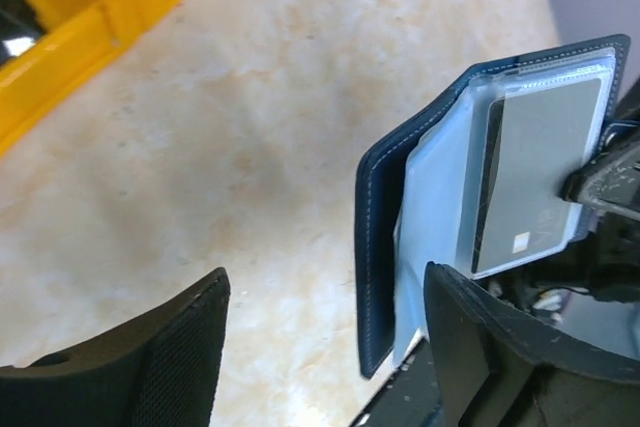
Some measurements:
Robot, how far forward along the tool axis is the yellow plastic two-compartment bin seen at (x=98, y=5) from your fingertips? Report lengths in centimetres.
Approx. 10.9 cm.
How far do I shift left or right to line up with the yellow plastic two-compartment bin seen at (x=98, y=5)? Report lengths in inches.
Left 3.9 in.
